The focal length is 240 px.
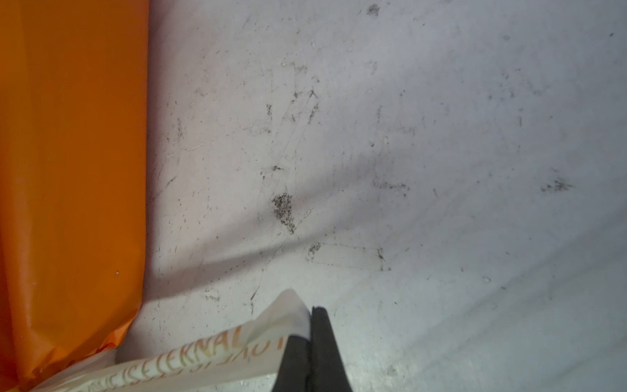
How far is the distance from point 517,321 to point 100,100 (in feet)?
0.94

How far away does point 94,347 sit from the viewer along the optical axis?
178 millimetres

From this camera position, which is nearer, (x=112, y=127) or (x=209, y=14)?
(x=112, y=127)

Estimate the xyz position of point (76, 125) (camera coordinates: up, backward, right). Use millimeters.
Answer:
(43, -149, -155)

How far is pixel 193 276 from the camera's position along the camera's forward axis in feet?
0.61

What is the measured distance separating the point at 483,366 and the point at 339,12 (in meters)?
0.22

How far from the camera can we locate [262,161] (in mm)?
175

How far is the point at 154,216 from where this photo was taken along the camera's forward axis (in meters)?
0.20

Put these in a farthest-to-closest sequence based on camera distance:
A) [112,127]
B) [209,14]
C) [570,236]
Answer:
1. [209,14]
2. [112,127]
3. [570,236]

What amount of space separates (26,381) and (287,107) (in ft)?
0.79

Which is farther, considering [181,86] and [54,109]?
[181,86]

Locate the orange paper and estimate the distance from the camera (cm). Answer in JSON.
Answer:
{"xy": [67, 127], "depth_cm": 14.5}

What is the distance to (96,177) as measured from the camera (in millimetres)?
162

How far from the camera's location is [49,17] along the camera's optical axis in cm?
13.1

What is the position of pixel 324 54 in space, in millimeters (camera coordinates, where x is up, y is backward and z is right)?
(94, -165, 8)

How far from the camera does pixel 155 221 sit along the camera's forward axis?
0.20 metres

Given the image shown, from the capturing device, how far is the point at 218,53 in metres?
0.19

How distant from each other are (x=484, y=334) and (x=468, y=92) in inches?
5.01
